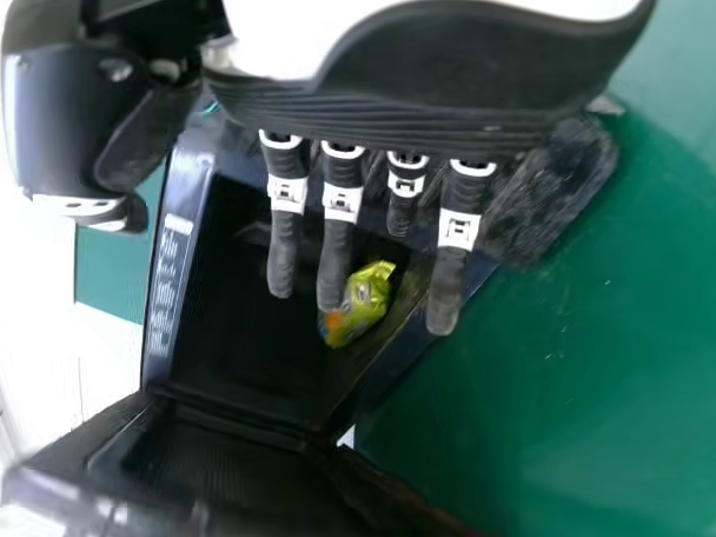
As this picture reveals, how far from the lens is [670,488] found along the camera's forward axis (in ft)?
0.489

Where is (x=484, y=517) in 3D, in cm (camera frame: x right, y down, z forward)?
(8.6, 17.4, 26.1)

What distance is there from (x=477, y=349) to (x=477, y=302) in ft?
0.132

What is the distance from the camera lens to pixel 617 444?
0.186 metres

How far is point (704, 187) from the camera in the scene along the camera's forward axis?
0.566 feet

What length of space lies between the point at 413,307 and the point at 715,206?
0.801ft

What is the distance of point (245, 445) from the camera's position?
46.6 cm

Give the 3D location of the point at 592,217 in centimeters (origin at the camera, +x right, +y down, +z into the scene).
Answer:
(15.0, -3.1, 24.8)

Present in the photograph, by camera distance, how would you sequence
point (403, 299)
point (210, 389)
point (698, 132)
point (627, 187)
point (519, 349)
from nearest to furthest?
point (698, 132) < point (627, 187) < point (519, 349) < point (403, 299) < point (210, 389)

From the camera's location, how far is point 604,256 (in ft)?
0.761

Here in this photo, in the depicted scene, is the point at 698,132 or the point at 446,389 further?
the point at 446,389

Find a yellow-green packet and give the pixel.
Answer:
(363,299)

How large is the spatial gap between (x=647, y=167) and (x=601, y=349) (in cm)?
10.9

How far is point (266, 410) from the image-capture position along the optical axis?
51.1 cm

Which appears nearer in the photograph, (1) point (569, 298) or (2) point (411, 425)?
(1) point (569, 298)

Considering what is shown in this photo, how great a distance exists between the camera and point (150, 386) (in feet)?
1.547

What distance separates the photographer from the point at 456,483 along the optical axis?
0.997 ft

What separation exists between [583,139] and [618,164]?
0.133 feet
